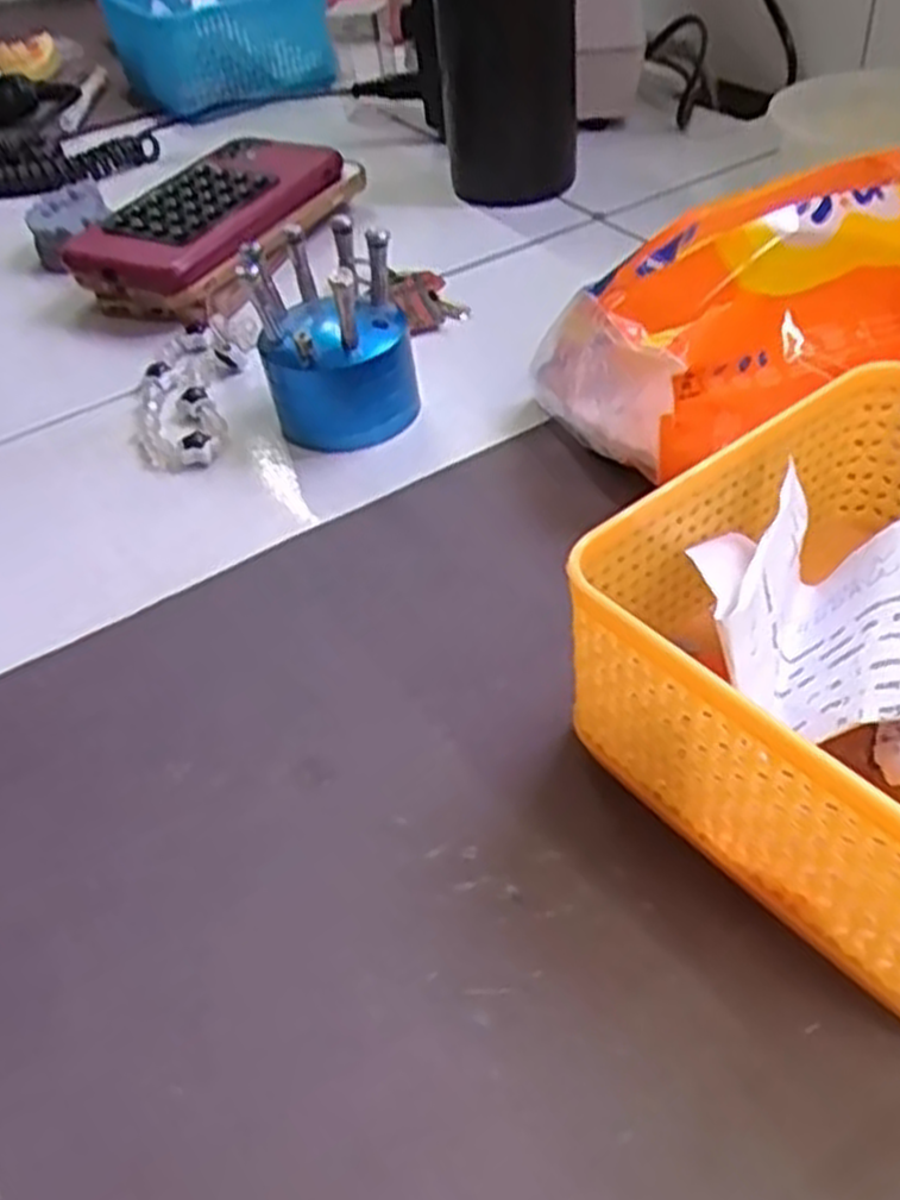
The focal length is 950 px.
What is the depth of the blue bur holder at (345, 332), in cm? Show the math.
Endpoints: (296, 228), (353, 452)
Physical size ≈ 9.0 cm
Size in the image = √((353 - 296)² + (452 - 228)²) = 231 px
Distance from the camera = focal length × physical size / size in the image = 950 × 9.0 / 231 = 37.0 cm
